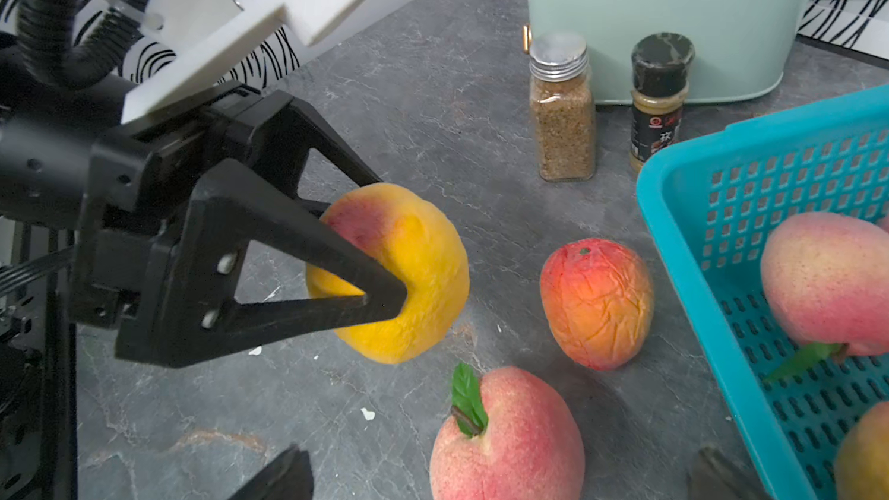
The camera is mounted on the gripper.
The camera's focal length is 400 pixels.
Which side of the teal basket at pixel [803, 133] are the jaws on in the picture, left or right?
left

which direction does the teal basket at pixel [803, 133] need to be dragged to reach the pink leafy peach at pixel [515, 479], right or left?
left

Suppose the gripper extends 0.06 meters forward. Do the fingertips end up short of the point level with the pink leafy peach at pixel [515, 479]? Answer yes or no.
no

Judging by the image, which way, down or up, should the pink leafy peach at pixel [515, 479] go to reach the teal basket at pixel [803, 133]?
up

